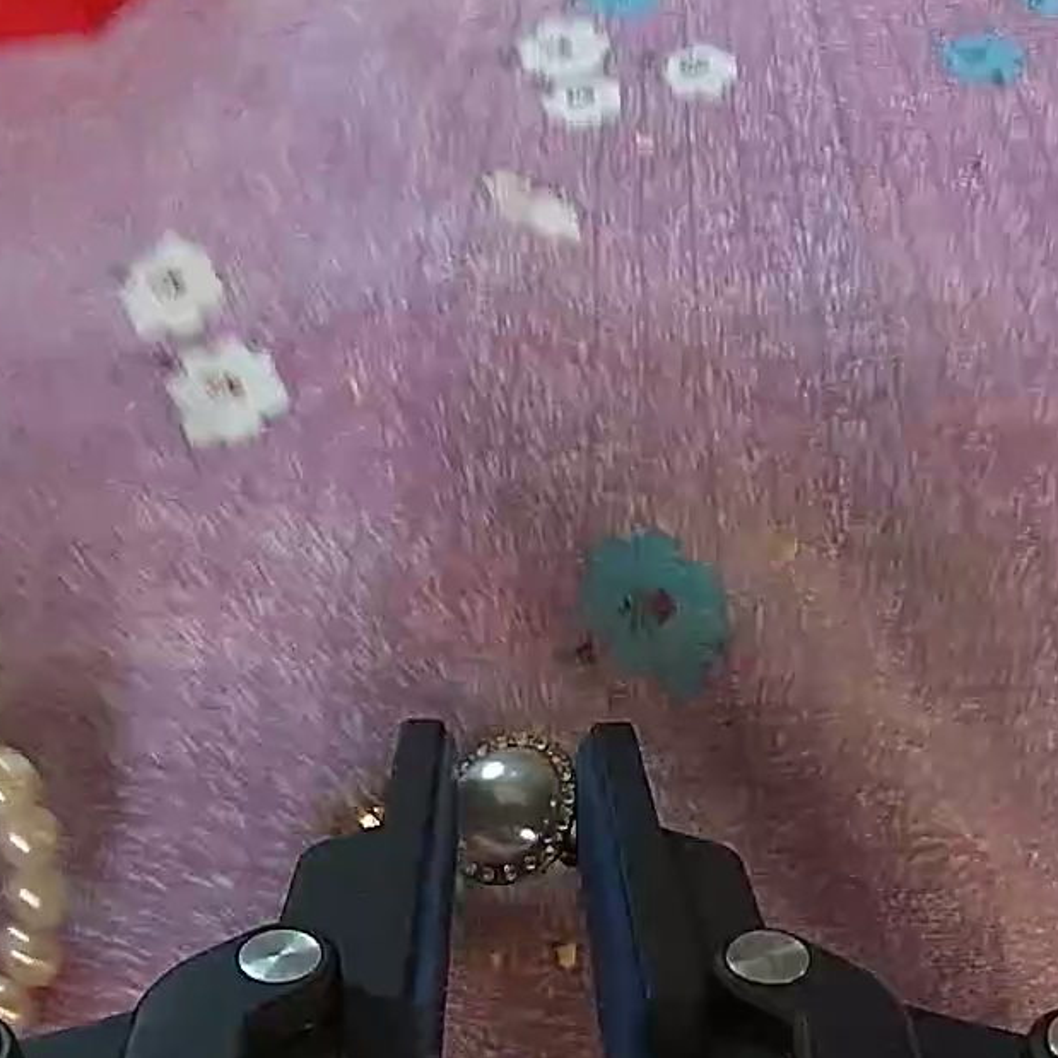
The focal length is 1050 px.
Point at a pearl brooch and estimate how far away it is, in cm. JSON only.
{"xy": [518, 812], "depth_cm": 12.6}
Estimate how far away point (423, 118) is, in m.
0.232
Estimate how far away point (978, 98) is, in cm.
21.5
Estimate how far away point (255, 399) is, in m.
0.187
